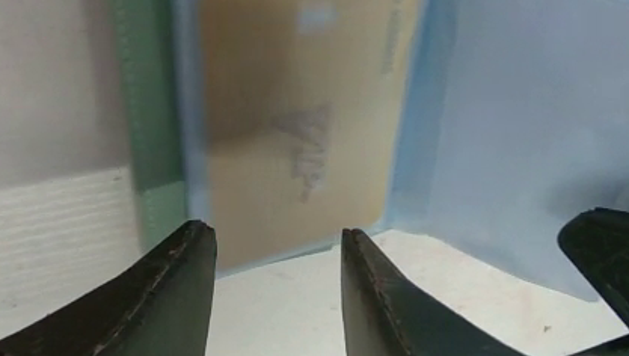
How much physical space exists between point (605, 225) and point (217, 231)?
0.096 metres

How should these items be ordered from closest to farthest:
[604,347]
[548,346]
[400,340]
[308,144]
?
[400,340] → [308,144] → [548,346] → [604,347]

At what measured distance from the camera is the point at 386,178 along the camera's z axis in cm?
19.1

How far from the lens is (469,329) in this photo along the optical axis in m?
0.089

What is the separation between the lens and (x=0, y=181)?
14.9cm

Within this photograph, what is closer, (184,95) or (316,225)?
(184,95)

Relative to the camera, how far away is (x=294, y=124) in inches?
6.44

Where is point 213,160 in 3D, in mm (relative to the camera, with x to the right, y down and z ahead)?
(-25, -4, 161)

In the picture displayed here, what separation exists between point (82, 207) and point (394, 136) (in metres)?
0.085

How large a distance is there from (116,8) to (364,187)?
8.7 cm

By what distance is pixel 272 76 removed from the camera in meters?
0.152

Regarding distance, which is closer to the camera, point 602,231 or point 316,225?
point 602,231

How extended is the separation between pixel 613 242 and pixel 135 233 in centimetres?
12.0

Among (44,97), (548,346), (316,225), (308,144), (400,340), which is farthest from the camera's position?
(548,346)

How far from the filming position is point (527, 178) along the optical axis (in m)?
0.176

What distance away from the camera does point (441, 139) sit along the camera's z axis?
0.186m

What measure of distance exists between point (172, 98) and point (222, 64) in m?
0.015

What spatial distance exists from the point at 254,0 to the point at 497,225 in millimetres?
98

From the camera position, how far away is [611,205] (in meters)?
0.166

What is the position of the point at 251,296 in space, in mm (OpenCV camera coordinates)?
(-21, 38, 213)

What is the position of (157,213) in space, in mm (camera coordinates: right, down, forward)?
(-42, 9, 172)

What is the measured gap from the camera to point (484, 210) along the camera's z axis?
0.625 ft

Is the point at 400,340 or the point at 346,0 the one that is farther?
the point at 346,0
